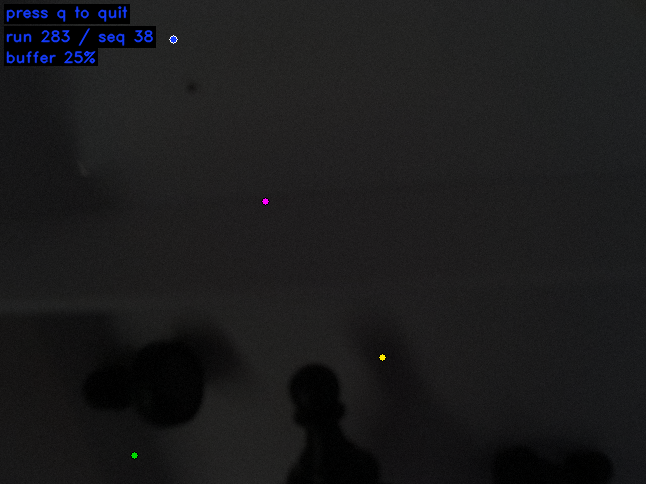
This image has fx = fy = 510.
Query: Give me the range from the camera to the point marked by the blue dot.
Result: 7.0 cm.
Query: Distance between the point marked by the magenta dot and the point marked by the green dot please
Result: 7.0 cm.
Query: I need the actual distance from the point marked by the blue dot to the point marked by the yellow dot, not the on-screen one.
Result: 6.3 cm.
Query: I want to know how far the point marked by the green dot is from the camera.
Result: 10.8 cm.
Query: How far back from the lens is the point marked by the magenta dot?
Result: 7.9 cm.
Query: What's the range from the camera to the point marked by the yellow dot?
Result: 9.1 cm.
